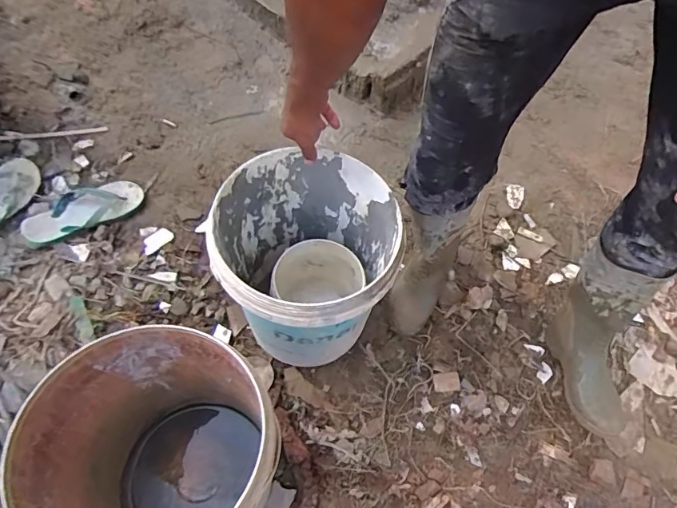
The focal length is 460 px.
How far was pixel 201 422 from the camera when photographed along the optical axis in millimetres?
882

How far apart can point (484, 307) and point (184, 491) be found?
733 mm

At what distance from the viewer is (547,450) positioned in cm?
90.2

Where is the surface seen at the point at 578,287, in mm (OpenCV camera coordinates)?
(465, 66, 863)

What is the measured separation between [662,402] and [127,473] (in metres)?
1.099

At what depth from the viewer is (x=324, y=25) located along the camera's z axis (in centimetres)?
49.6

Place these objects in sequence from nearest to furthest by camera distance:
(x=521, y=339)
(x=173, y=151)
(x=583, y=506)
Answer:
(x=583, y=506)
(x=521, y=339)
(x=173, y=151)

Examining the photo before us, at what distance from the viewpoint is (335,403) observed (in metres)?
0.943

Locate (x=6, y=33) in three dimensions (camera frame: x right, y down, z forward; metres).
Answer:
(-0.997, -0.660, 1.517)

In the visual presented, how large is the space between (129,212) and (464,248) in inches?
32.06

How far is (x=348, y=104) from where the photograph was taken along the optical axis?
4.285ft

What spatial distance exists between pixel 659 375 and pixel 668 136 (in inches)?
26.72

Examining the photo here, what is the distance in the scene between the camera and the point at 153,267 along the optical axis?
42.36 inches

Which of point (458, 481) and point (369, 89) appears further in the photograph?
point (369, 89)

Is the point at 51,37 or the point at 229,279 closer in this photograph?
the point at 229,279

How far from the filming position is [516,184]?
1239 mm

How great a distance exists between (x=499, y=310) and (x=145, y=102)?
43.34 inches

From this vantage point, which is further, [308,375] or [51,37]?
[51,37]

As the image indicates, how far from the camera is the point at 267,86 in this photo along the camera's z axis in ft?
4.484

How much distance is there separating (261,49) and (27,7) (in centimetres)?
78.4

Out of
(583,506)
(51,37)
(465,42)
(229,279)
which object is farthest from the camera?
(51,37)

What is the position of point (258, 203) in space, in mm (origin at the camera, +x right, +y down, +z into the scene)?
(-144, -90, 868)

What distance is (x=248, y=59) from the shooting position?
141.0 cm
